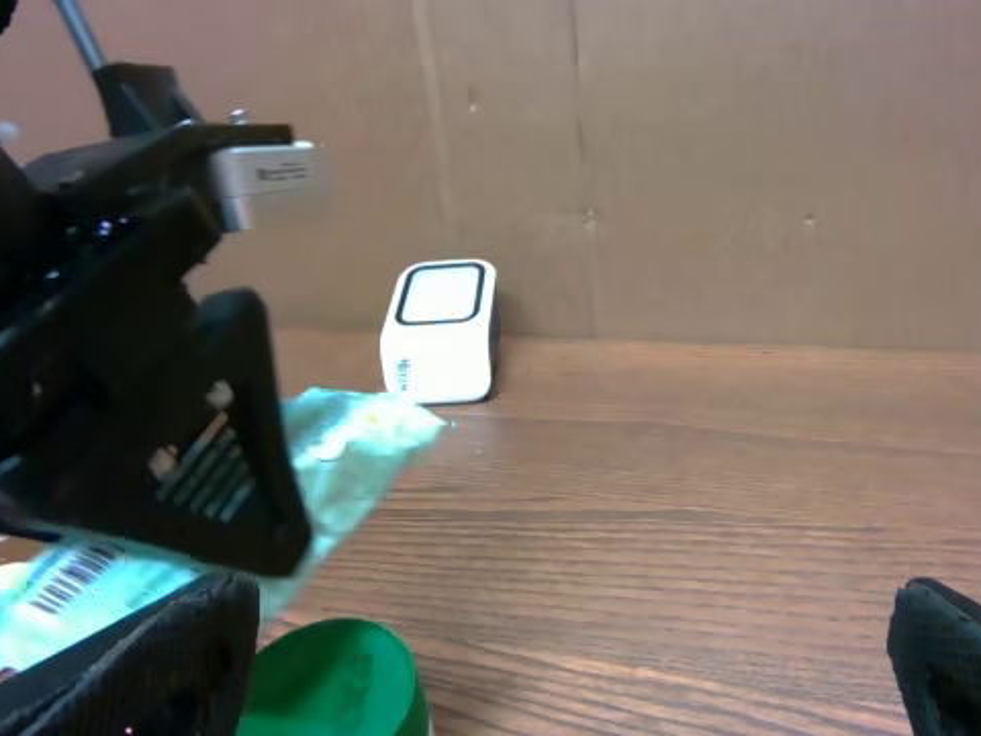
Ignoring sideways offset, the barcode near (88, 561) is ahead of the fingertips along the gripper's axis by 0.060 m.
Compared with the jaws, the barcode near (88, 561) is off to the left.
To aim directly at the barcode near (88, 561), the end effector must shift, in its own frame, down.
